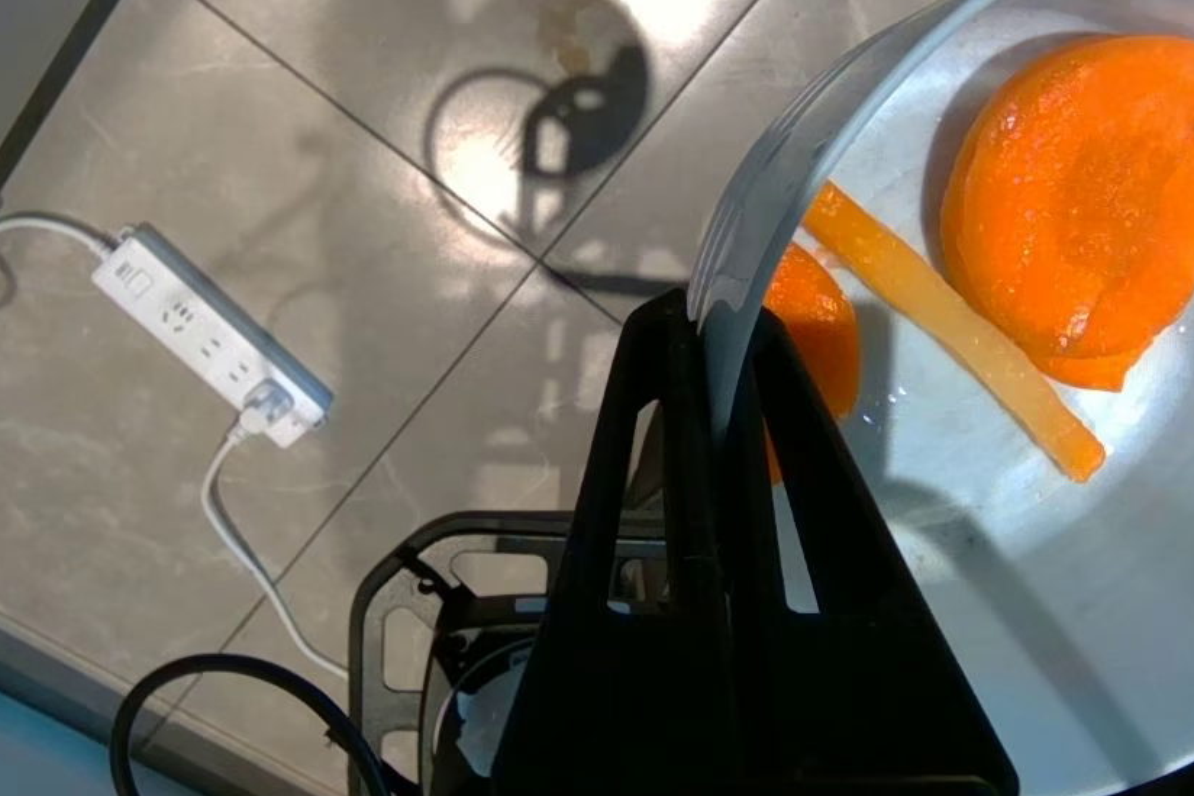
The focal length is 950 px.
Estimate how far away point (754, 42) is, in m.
0.751
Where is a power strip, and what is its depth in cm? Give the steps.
Position in the image: (147, 277)
Opposite edges: (115, 248), (314, 425)
Span in pixels = √((314 − 115)² + (425 − 248)²) = 266 px
Actual span ≈ 21.1 cm
Depth = focal length × actual span / span in pixels = 950 × 21.1 / 266 = 75.4 cm
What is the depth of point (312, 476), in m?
0.870
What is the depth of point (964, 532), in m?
0.162
